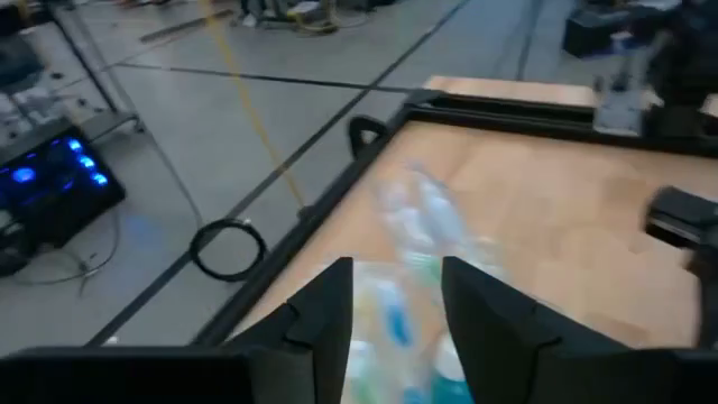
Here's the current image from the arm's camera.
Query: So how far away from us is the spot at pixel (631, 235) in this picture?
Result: 15.0 inches.
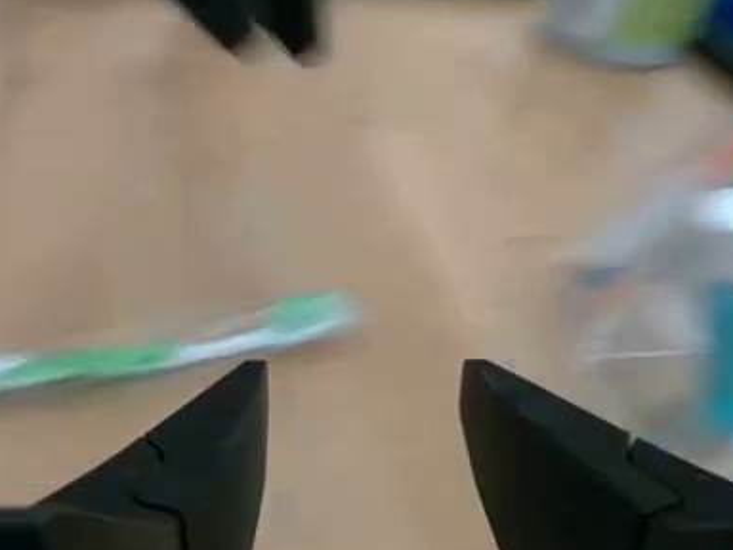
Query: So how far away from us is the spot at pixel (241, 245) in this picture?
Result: 10.5 inches.
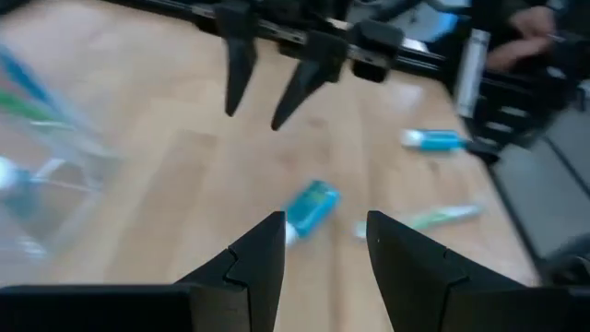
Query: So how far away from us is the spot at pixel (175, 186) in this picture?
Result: 11.9 inches.
